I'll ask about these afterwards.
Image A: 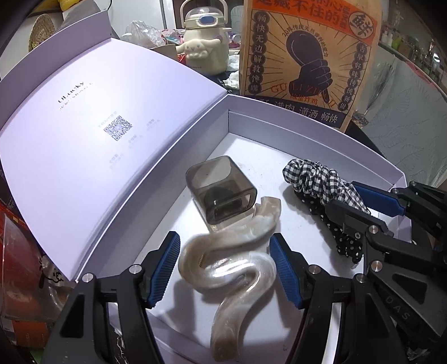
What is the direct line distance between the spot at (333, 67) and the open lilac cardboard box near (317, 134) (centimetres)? 8.3 cm
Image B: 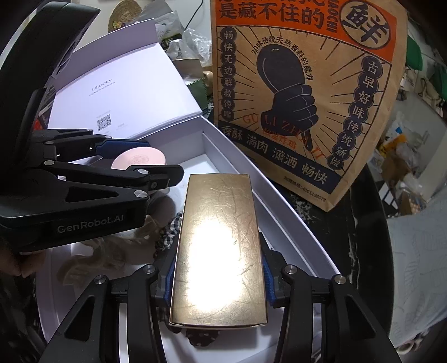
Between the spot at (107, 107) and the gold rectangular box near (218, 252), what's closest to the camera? the gold rectangular box near (218, 252)
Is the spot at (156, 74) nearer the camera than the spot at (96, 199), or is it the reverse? the spot at (96, 199)
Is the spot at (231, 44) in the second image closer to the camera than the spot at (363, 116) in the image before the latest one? yes
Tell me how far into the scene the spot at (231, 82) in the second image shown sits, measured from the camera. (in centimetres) 13.6 cm
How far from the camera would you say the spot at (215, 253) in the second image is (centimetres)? 8.6 cm
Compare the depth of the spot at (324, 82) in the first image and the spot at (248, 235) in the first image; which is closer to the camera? the spot at (248, 235) in the first image
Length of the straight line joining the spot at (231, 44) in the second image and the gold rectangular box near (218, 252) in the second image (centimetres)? 15.7 cm
